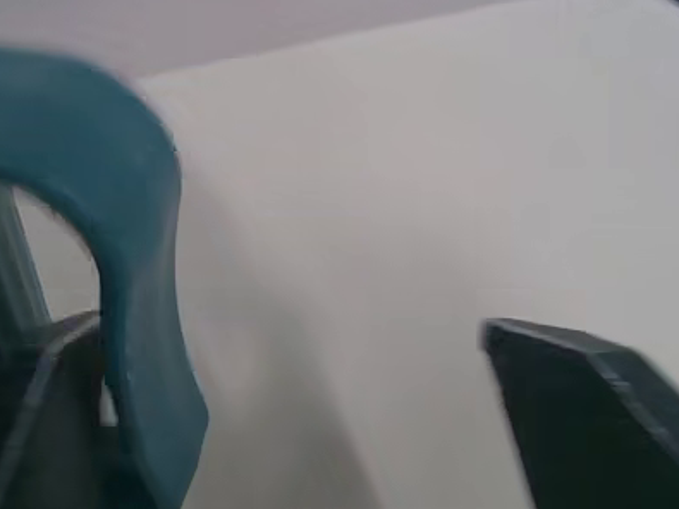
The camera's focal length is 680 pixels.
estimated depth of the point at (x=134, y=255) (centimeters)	6.1
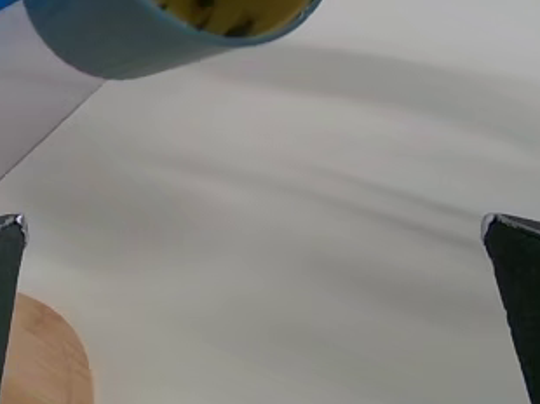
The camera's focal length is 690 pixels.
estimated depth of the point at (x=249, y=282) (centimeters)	32.5
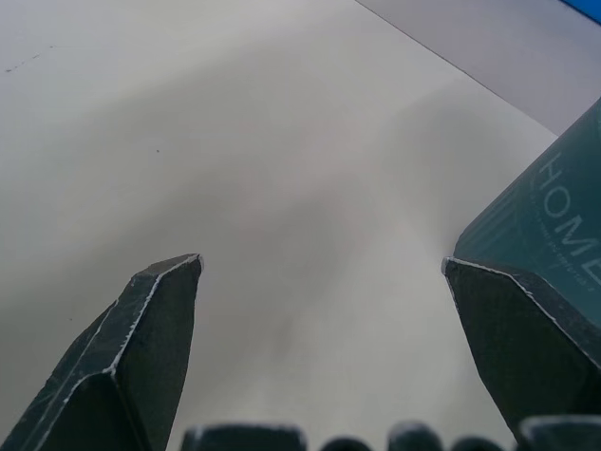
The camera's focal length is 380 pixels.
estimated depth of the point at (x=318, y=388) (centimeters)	13.7
